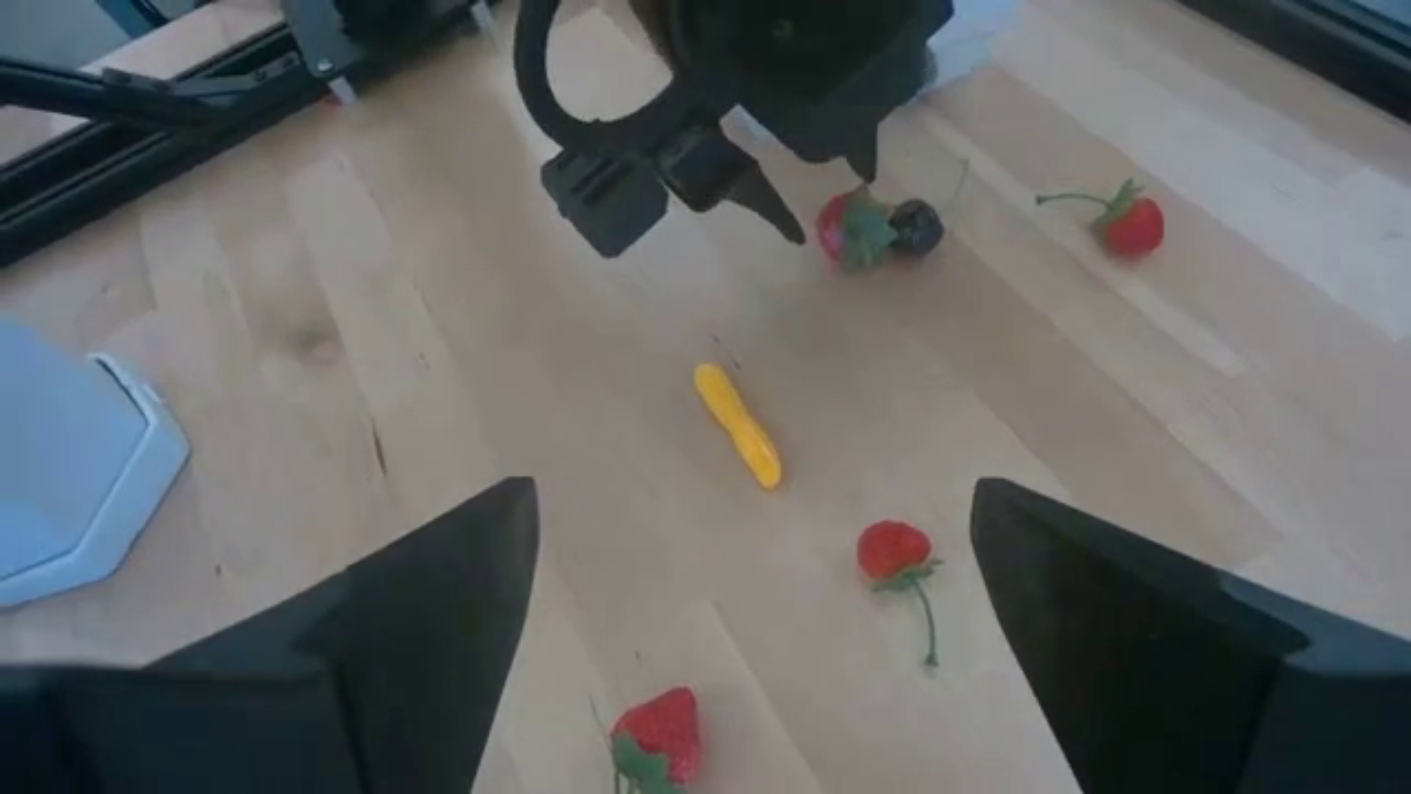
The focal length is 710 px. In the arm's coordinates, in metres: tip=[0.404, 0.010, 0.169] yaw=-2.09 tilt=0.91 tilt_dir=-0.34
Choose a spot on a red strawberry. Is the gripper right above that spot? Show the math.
Red strawberry: pixel (1129, 228)
Going straight down, the gripper lands at: (846, 683)
Offset right in the picture ≈ 0.142 m
Offset up in the picture ≈ 0.180 m
Picture right, in the arm's axes = (cos(yaw), sin(yaw)) = (cos(-2.09), sin(-2.09)) = (-0.496, -0.868)
Picture up, in the arm's axes = (-sin(yaw), cos(yaw)) = (0.868, -0.496)
Move = offset right · picture right + offset up · picture up = 0.142 · (-0.496, -0.868) + 0.180 · (0.868, -0.496) = (0.086, -0.213) m
New position = tip + move = (0.404, 0.010) + (0.086, -0.213) = (0.490, -0.203) m
Length of the move = √(0.086² + (-0.213)²) = 0.230 m
Lined up (within 0.02 m)? 0.230 ≥ 0.02, so no
